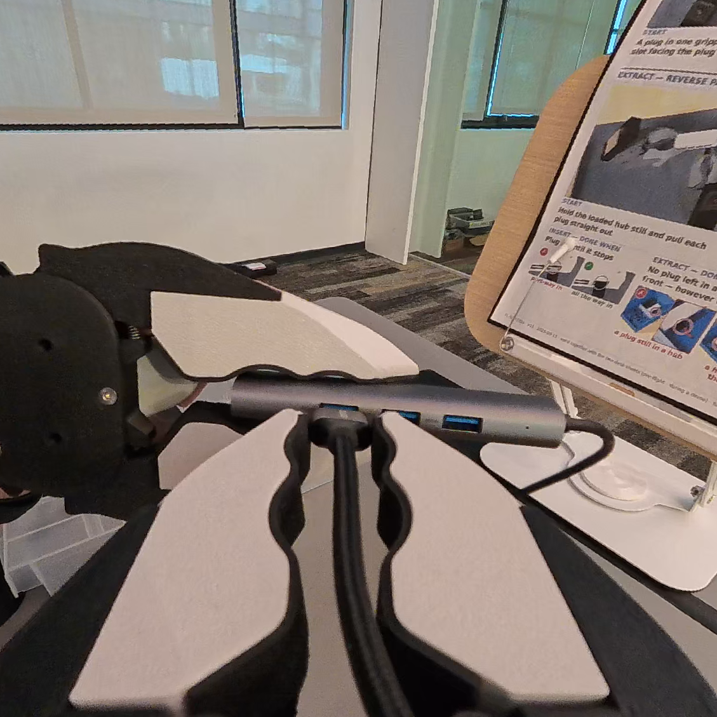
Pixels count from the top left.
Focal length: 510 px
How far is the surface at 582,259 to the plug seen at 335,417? around 0.35 meters
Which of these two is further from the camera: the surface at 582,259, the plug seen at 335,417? the surface at 582,259
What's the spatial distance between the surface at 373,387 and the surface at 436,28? around 3.79 meters
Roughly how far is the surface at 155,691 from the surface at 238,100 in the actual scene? around 3.36 meters
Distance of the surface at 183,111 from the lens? around 2.89 meters
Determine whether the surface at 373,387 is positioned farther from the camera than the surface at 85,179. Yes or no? no
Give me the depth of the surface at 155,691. around 0.06 meters
